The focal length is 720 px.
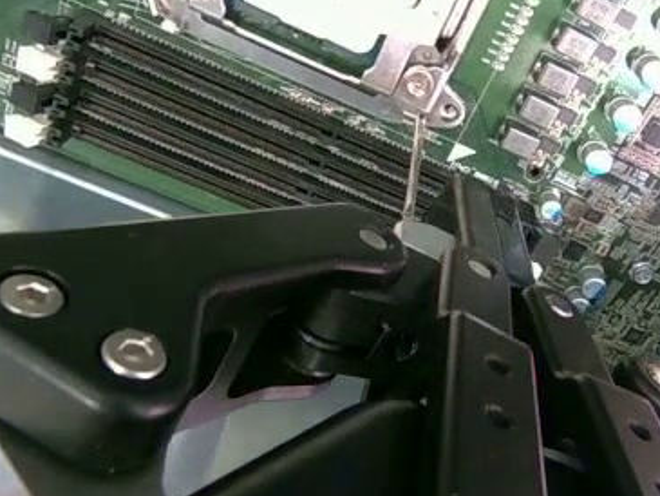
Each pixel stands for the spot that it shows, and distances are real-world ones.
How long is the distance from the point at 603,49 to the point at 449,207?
0.08m

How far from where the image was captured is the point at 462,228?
0.446 feet

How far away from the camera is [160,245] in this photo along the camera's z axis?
9.0 cm

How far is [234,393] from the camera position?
0.10m

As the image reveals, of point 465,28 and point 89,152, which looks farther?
point 89,152

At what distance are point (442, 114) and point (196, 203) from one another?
0.267 feet

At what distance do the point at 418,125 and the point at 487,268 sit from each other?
0.09m

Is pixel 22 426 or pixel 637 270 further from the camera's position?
pixel 637 270

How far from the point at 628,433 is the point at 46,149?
0.634 feet

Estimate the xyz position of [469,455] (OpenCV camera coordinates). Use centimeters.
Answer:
(1.4, 2.1, 7.2)

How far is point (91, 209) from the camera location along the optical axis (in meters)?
0.22

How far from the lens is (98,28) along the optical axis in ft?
0.66

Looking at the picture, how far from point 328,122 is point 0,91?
9.6 centimetres

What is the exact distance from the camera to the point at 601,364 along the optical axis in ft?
0.35

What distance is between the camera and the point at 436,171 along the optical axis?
0.704 ft

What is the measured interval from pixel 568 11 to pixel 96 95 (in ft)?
0.44

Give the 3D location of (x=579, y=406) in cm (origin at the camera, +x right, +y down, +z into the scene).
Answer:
(3.4, 2.1, 9.3)

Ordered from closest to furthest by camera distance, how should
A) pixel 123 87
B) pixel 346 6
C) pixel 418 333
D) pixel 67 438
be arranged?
1. pixel 67 438
2. pixel 418 333
3. pixel 346 6
4. pixel 123 87

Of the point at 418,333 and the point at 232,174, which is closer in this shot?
the point at 418,333

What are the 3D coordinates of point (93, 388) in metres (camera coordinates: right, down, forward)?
(-0.022, 0.013, 0.069)

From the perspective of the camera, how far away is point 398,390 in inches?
4.01

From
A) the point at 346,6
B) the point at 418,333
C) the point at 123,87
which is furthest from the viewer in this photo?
the point at 123,87

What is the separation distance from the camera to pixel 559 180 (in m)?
0.21
